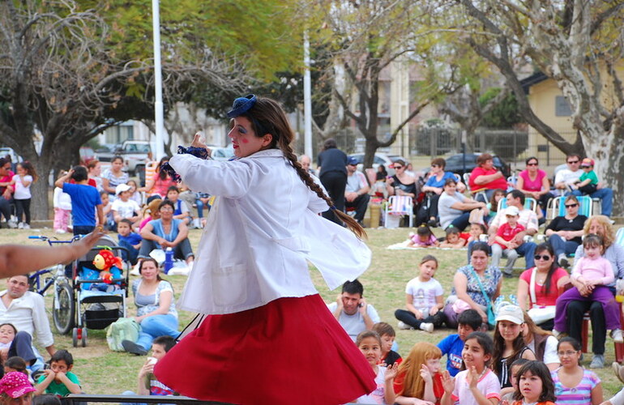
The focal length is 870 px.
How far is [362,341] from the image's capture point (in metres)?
6.20

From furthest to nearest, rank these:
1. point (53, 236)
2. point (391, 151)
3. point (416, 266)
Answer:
point (391, 151) > point (53, 236) > point (416, 266)

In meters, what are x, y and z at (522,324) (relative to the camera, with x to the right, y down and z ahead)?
(1.61, 0.93, 6.67)

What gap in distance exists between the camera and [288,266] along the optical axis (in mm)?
3783

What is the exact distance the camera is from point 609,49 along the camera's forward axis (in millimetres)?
19297

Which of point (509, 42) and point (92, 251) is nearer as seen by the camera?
point (92, 251)

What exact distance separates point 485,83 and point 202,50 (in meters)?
30.9

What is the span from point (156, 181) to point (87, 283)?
7.14 meters

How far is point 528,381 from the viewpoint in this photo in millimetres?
5570

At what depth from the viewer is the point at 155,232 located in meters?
11.7

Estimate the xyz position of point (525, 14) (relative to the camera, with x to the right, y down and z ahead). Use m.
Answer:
(4.09, -3.61, 16.70)

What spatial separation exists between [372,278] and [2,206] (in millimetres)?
9383

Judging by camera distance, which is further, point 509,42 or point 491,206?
point 509,42

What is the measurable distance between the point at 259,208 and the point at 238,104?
48 centimetres

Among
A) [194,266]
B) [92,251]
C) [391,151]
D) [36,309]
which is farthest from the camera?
[391,151]

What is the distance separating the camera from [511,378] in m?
6.12

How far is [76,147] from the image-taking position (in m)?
25.7

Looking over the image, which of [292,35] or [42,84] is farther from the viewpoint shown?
[292,35]

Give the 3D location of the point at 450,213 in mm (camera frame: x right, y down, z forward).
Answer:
(2345, 185, 14727)

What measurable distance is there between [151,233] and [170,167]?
8024mm

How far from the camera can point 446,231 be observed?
14.1m

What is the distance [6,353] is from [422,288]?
13.9 ft

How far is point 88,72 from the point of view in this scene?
18438 mm
